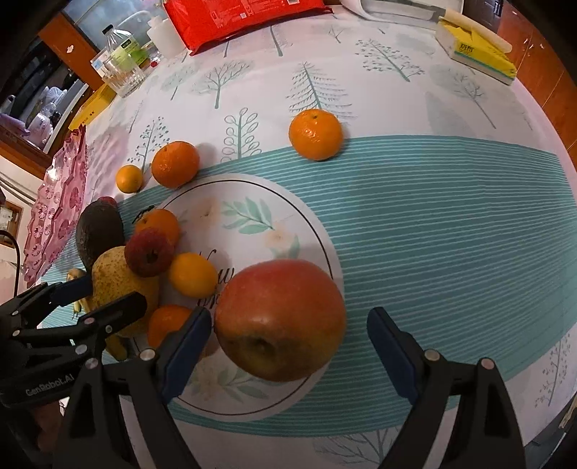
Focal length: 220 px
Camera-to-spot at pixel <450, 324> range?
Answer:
Its depth is about 11.9 cm.
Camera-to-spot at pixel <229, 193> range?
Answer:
Its depth is about 17.4 cm.
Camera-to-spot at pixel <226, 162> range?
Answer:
Its depth is about 18.3 cm.
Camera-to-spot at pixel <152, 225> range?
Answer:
Its depth is about 14.5 cm.
